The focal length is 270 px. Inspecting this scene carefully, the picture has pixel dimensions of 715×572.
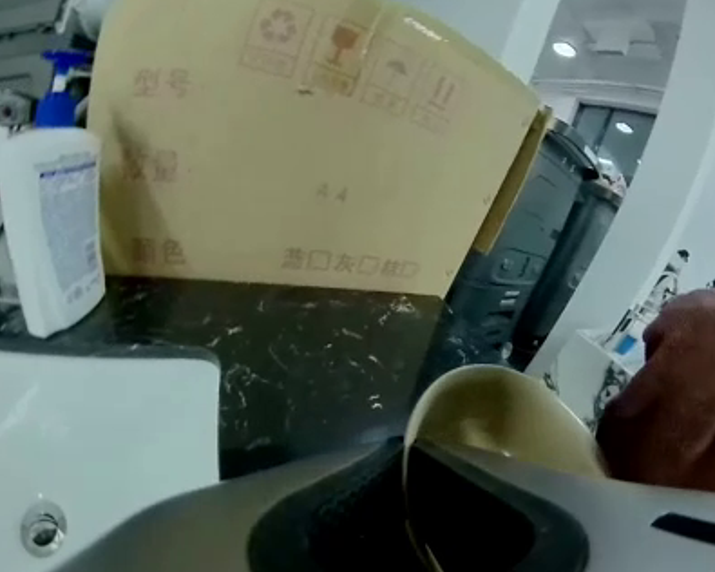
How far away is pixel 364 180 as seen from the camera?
1.034 feet

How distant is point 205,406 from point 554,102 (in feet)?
23.012

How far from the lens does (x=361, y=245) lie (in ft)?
1.196

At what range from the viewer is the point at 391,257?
39.2 cm

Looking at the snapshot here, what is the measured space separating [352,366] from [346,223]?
0.608ft

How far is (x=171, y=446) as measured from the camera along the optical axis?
13.6 centimetres

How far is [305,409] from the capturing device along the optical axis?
17.7 cm

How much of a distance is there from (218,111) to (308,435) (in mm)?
286

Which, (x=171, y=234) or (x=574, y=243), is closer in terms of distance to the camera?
(x=171, y=234)

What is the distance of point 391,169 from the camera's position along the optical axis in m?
0.316

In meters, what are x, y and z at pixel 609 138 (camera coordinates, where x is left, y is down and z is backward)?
(-4.675, -3.040, -3.664)

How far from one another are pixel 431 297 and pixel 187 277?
12.84 inches

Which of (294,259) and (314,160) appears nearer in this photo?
(314,160)

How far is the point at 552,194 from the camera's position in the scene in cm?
80.6

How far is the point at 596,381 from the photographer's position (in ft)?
1.660

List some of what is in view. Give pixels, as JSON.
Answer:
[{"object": "cloth", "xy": [703, 390]}]

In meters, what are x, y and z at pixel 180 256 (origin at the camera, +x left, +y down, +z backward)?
(0.201, -0.036, -0.293)
